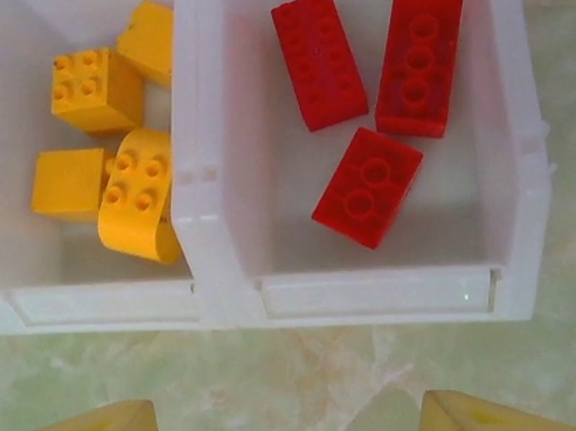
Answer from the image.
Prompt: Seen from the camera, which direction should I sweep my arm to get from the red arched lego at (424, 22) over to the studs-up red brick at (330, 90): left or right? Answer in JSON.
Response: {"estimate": "left"}

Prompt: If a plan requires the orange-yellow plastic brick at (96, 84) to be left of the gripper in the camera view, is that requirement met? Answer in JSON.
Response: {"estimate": "yes"}

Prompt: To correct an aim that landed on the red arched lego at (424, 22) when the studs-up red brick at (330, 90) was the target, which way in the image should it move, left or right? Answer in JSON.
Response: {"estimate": "left"}

